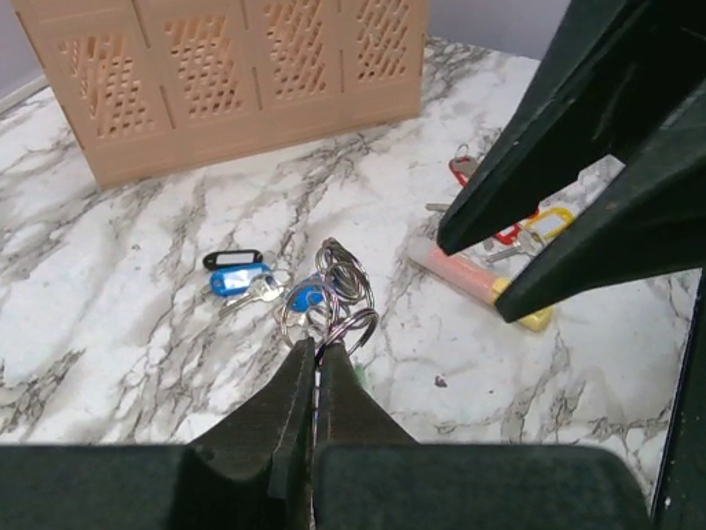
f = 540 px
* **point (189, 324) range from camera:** 399 millimeters
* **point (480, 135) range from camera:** 548 millimeters
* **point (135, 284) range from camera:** 427 millimeters
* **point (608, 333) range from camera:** 386 millimeters
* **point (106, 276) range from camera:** 434 millimeters
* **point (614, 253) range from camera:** 139 millimeters
